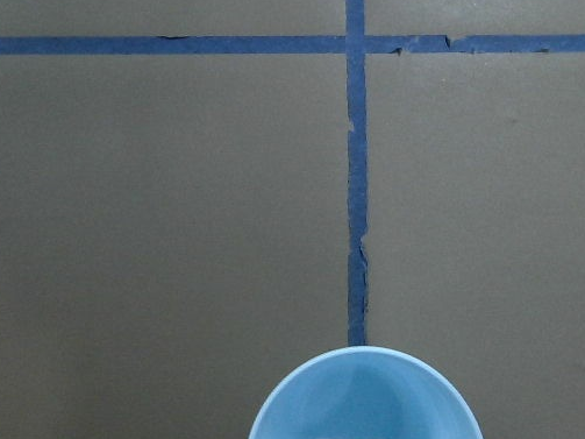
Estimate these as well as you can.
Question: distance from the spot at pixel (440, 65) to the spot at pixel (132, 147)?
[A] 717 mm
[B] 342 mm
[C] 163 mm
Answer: C

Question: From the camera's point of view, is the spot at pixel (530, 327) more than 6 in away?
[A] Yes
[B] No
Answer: A

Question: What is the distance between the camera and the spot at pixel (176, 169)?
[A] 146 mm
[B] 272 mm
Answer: B

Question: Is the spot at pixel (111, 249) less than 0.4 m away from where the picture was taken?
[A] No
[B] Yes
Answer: B

